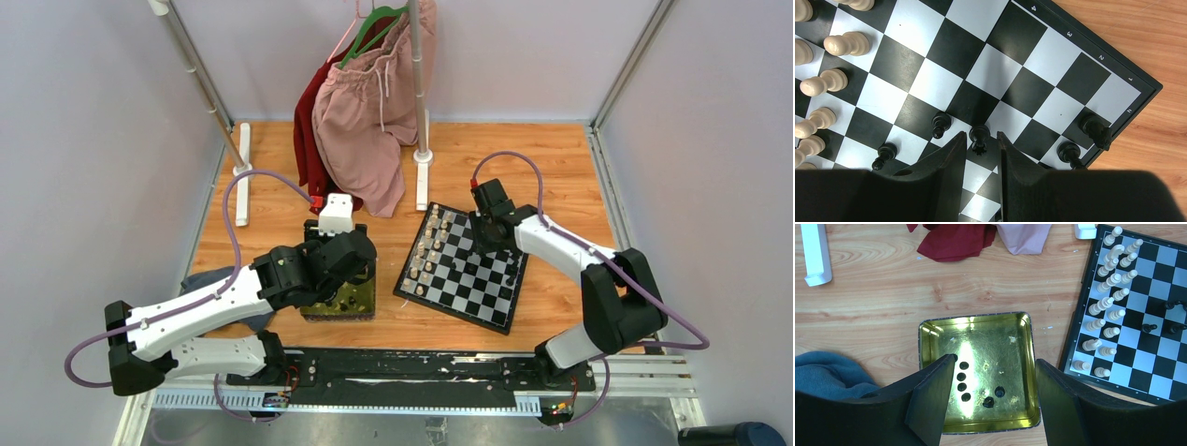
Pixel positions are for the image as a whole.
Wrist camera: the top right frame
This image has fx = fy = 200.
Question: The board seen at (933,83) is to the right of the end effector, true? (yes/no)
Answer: No

